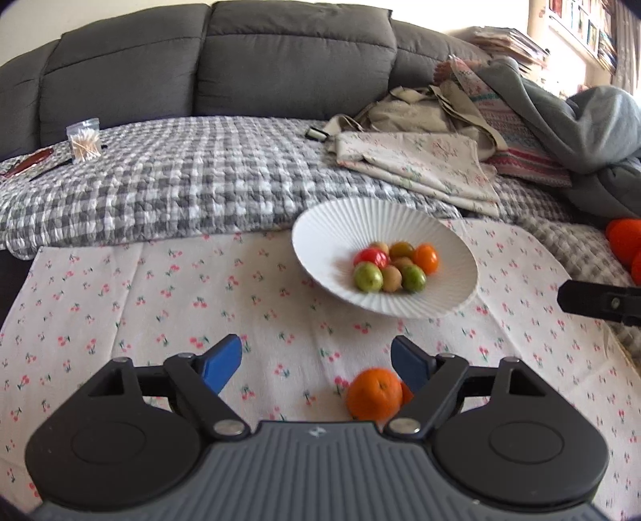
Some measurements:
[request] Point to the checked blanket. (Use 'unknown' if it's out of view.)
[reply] (180, 180)
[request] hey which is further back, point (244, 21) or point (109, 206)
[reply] point (244, 21)
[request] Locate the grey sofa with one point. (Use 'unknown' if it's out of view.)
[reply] (240, 60)
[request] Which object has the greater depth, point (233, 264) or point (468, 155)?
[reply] point (468, 155)
